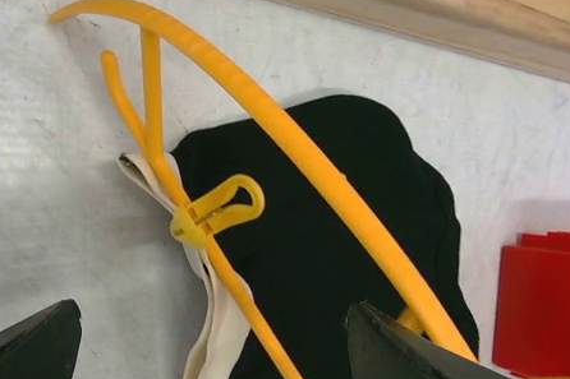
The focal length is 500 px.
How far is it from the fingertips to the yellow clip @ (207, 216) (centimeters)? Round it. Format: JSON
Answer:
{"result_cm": 5}
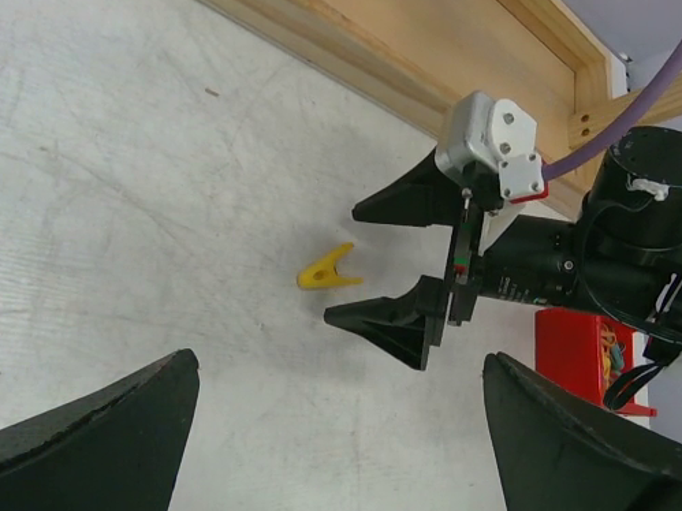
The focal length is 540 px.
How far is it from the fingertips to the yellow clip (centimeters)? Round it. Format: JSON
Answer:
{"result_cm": 27}
